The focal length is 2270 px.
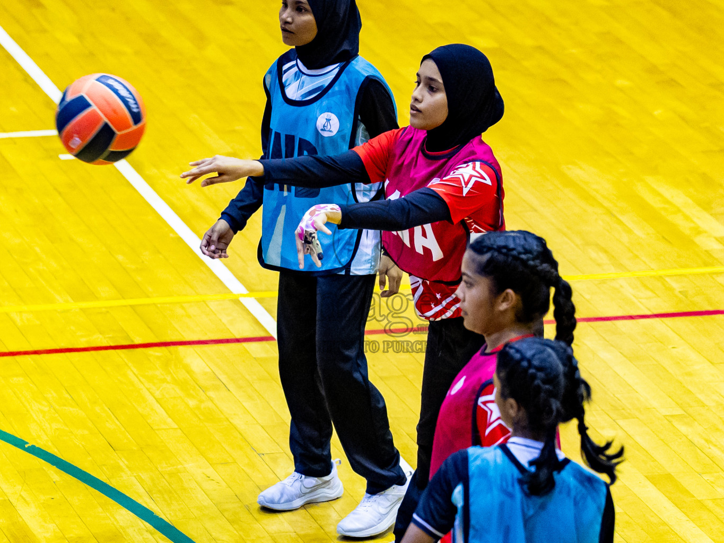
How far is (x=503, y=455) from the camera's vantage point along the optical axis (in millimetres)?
5439

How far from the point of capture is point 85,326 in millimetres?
12940

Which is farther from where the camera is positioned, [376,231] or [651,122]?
[651,122]

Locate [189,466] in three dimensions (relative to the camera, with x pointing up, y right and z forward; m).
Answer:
(-0.91, -0.80, 10.57)

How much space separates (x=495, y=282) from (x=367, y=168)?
212cm

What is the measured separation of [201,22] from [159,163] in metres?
4.31

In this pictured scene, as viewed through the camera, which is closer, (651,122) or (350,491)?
(350,491)

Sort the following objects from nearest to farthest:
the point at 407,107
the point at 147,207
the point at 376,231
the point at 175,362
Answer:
the point at 376,231, the point at 175,362, the point at 147,207, the point at 407,107

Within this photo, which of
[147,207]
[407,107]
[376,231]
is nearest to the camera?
[376,231]

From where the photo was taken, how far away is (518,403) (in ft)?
18.0

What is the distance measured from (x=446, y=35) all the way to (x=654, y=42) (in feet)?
6.20

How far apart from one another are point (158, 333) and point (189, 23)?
8.07 m

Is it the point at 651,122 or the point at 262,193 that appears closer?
the point at 262,193

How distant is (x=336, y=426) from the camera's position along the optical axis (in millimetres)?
9603

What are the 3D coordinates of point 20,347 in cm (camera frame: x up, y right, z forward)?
(-42, -188, 1247)

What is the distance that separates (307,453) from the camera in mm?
10072

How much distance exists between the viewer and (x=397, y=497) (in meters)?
9.85

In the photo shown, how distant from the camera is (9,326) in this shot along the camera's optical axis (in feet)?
42.2

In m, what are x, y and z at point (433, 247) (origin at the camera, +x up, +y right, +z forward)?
(0.09, 0.25, 8.03)

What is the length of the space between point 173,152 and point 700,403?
245 inches

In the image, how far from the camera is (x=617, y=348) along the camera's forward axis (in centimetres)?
1263

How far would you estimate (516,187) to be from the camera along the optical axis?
53.2ft

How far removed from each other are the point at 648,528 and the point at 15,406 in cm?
343
